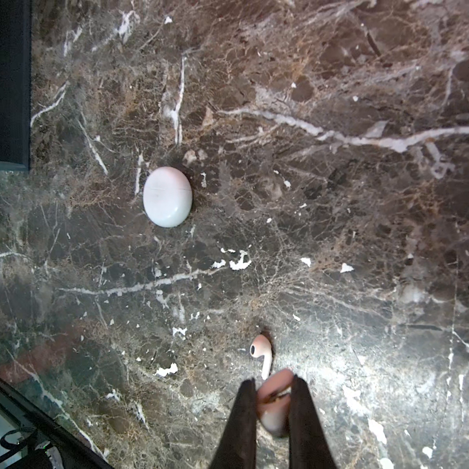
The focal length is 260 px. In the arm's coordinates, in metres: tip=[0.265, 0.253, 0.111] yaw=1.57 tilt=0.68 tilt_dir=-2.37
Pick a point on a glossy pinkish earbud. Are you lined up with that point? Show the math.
Glossy pinkish earbud: pixel (273, 414)
Spot straight below the gripper: (268, 391)
Gap right in the picture: about 0.003 m
Gap up in the picture: about -0.006 m
Picture right, in the arm's axes = (cos(yaw), sin(yaw)) = (cos(1.57), sin(1.57)) = (0.001, 1.000)
Picture up, in the arm's axes = (-sin(yaw), cos(yaw)) = (-1.000, 0.001)
Move = gap right * picture right + gap up * picture up = 0.003 * (0.001, 1.000) + (-0.006) * (-1.000, 0.001) = (0.006, 0.003) m
New position = tip + move = (0.265, 0.253) + (0.006, 0.003) = (0.271, 0.256) m
Length of the move = sqrt(0.006^2 + 0.003^2) = 0.007 m
Lined up (within 0.02 m)? 0.007 < 0.02, so yes
